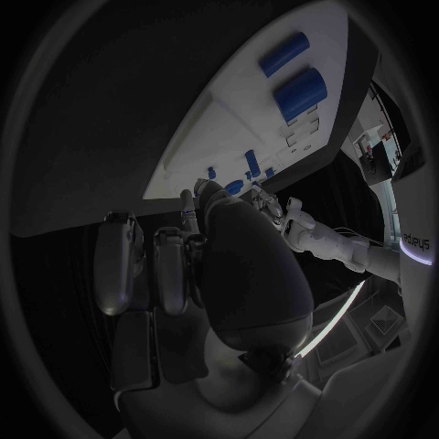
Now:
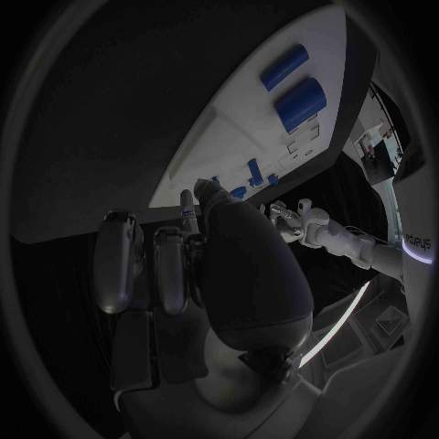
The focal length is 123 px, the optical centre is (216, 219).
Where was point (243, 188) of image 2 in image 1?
[240, 182]
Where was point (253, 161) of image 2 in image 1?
[251, 152]
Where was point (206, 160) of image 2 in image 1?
[201, 149]
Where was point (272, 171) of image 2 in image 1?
[269, 165]
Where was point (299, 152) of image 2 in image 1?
[298, 146]
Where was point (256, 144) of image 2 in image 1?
[254, 135]
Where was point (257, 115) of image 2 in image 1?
[255, 104]
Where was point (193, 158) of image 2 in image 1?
[188, 146]
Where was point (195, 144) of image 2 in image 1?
[190, 130]
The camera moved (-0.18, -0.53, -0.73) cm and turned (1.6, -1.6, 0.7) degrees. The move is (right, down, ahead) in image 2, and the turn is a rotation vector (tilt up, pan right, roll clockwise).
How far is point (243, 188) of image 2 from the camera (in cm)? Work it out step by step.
Same point in image 1: (240, 182)
Lens distortion: too large to triangulate
Depth by eye ≈ 35.5 cm
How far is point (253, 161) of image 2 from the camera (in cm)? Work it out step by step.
Same point in image 1: (251, 152)
Lens distortion: too large to triangulate
Depth by eye ≈ 20.4 cm
